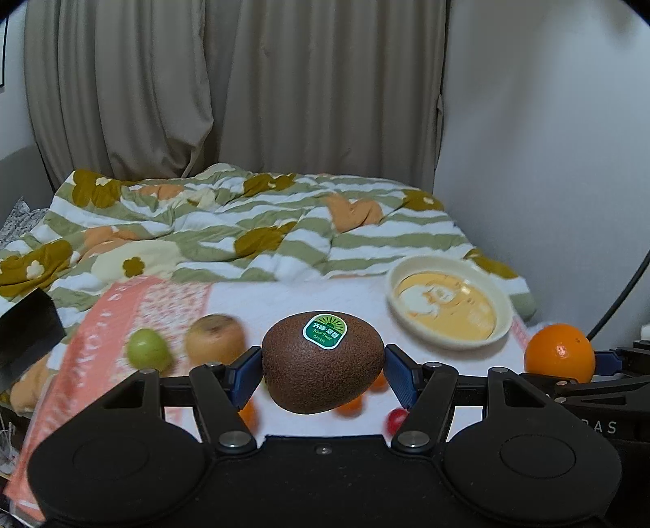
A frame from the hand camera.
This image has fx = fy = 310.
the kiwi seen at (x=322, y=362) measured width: 6 cm
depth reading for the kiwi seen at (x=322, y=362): 13 cm
